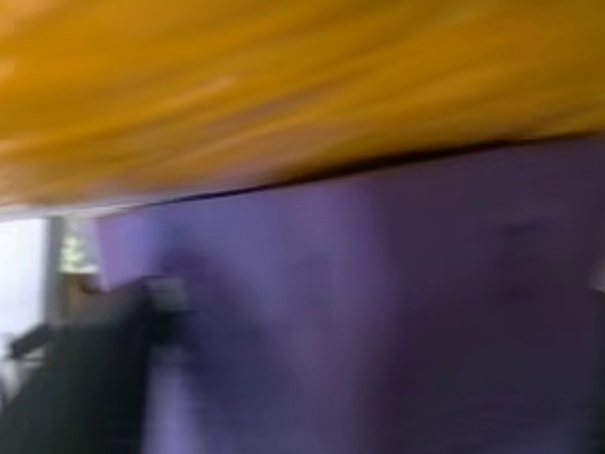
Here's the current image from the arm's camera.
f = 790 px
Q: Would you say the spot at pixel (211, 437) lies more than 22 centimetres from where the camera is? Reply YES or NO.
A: NO.
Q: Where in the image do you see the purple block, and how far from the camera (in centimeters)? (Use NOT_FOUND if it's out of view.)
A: (379, 415), 6.7 centimetres
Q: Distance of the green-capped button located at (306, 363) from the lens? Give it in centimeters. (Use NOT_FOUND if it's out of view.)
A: NOT_FOUND
